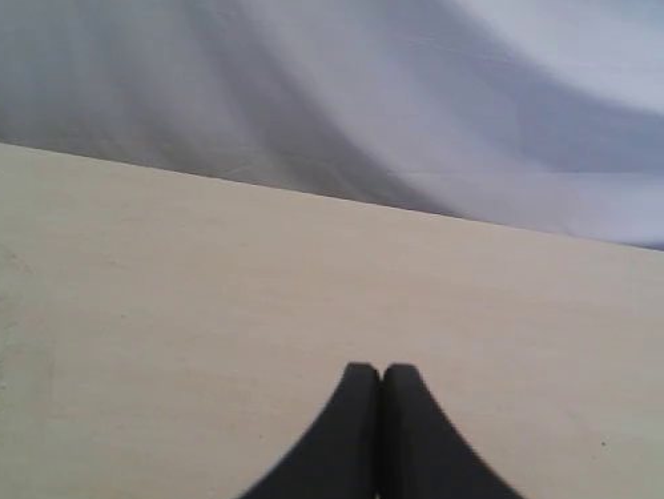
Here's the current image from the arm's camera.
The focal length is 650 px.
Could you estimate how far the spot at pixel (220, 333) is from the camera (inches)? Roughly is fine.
About 19 in from the camera.
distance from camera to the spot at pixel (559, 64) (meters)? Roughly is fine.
The spot at pixel (559, 64) sits about 1.12 m away.
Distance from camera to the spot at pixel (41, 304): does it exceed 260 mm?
yes
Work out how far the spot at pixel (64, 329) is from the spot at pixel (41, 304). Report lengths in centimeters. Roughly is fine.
roughly 4 cm
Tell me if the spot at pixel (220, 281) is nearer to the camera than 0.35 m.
no
